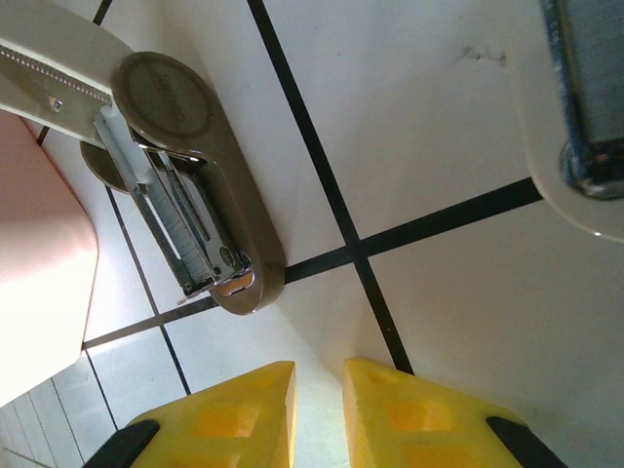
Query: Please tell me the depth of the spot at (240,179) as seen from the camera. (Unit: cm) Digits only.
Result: 9.2
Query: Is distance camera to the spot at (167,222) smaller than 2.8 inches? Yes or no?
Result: No
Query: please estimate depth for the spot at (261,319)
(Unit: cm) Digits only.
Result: 11.0
